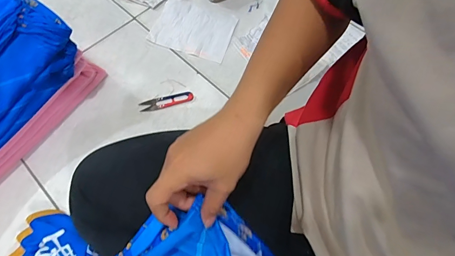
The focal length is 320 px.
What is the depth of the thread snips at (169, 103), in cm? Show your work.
Edge pixels: (139, 107), (193, 96)
Physical size ~ 12.2 cm
Apparent size = sqrt((193 - 139)**2 + (107 - 96)**2) = 55 px
Depth = focal length * physical size / apparent size = 320 * 12.2 / 55 = 71.0 cm
